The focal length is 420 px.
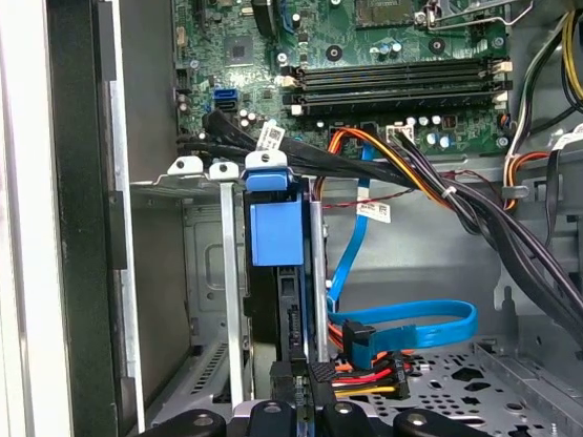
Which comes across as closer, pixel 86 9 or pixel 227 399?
pixel 86 9

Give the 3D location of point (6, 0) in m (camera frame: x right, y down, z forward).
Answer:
(-0.239, -0.183, 0.337)

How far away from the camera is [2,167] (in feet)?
1.117

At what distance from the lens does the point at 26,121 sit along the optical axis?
13.34 inches

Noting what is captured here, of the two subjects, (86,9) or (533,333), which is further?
(533,333)

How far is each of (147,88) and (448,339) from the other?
21.4 centimetres

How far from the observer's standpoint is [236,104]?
311 mm

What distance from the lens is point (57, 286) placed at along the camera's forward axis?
34.0cm

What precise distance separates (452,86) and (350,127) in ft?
0.255

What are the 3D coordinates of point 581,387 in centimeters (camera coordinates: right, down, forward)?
(16.9, 9.8, 24.7)

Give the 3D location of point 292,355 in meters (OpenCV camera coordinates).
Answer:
(0.000, 0.058, 0.175)

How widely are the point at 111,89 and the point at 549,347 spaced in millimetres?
302

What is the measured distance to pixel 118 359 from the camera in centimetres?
16.5

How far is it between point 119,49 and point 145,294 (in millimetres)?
130

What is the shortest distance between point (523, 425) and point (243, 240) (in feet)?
0.568

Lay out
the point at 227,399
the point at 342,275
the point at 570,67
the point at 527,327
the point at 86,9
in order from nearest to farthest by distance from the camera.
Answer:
the point at 86,9 < the point at 227,399 < the point at 342,275 < the point at 570,67 < the point at 527,327

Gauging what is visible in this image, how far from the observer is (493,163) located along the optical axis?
0.317m

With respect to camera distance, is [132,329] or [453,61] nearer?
[132,329]

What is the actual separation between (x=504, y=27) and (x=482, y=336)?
232 millimetres

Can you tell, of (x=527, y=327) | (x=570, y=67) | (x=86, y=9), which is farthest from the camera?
(x=527, y=327)

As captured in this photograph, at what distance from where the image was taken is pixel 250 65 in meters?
0.314

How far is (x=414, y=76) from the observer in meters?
0.303

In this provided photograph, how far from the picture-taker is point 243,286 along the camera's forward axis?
0.599ft
